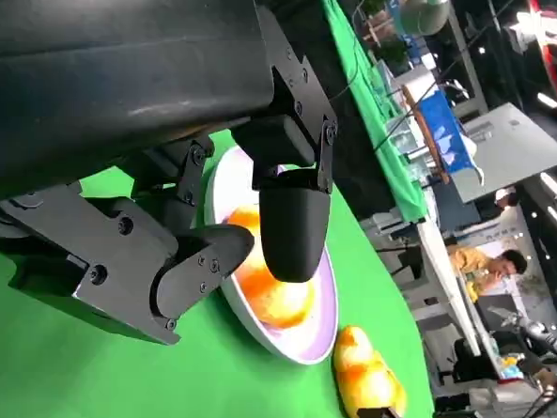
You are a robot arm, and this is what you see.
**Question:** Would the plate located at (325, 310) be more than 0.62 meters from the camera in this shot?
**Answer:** no

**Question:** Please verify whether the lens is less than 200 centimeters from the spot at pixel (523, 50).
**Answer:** no

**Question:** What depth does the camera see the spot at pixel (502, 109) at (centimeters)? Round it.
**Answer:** I'd say 156 centimeters.

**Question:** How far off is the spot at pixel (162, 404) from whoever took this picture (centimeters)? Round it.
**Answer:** I'd estimate 18 centimeters.

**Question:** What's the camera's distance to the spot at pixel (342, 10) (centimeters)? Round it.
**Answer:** Looks like 103 centimeters.

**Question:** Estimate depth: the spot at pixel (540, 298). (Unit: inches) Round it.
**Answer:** Approximately 217 inches.

